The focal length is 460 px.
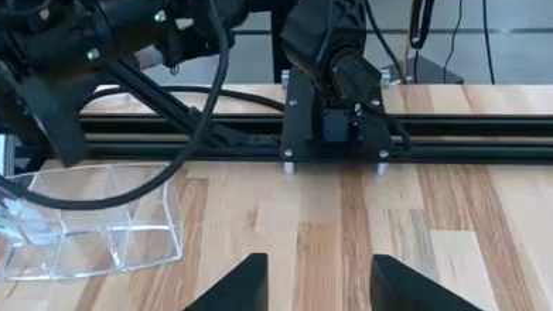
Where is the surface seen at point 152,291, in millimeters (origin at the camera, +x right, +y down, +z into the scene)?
(-113, 124, 409)

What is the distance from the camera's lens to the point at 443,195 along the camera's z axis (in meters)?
0.490

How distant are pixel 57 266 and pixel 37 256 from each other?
0.020 m

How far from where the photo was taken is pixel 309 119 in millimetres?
564

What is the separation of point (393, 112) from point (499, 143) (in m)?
0.139

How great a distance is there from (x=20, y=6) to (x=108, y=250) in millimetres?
254

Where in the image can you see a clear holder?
(85, 226)

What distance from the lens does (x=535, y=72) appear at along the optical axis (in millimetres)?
2426

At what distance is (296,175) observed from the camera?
528mm

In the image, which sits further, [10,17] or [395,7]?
[395,7]

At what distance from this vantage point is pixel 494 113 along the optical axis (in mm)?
602

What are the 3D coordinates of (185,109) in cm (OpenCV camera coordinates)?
(-10.3, -5.1, 52.8)

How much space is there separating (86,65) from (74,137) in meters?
0.049

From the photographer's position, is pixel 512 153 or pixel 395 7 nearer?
pixel 512 153

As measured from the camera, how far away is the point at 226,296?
79 millimetres

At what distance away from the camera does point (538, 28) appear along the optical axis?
282.3 centimetres

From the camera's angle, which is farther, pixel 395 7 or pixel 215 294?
pixel 395 7

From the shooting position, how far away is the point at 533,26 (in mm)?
2859
